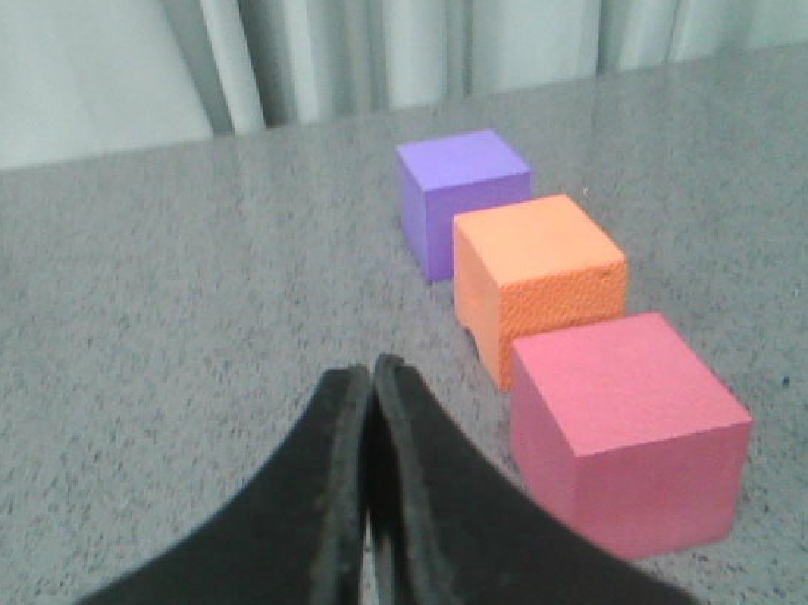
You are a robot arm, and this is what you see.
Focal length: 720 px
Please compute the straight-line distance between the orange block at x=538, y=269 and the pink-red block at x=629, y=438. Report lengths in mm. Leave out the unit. 97
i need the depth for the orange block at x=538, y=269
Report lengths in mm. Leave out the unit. 309
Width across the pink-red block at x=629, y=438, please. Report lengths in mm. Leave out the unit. 90
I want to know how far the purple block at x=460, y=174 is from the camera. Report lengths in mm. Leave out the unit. 392
